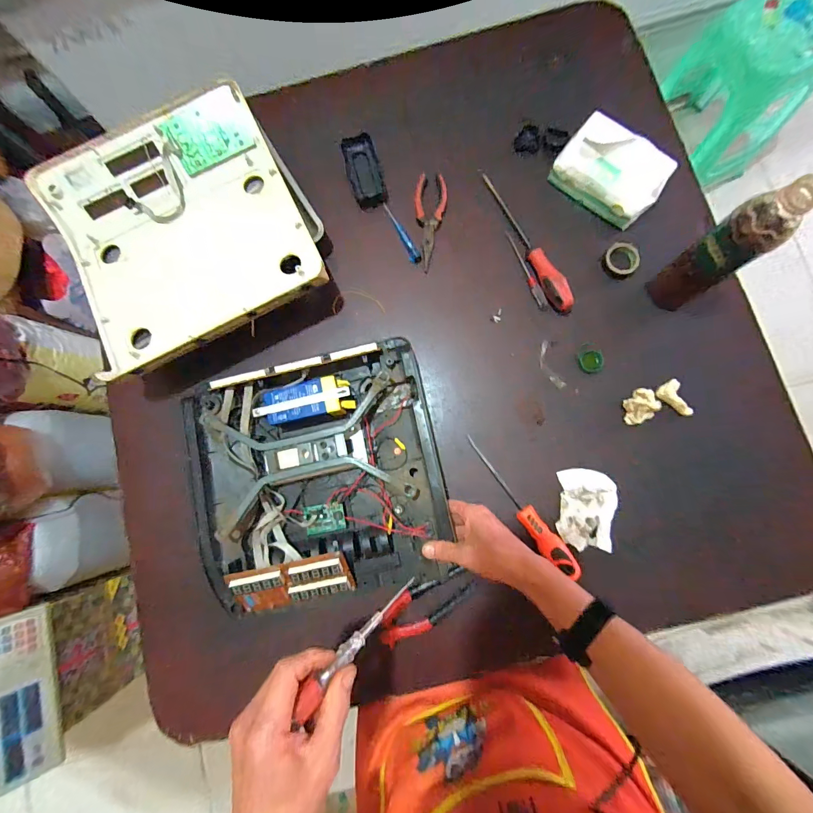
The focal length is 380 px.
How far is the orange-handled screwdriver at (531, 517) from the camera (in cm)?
51.9
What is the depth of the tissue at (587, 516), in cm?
51.5
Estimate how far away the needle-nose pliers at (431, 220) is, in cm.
59.1
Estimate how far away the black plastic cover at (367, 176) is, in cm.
61.5
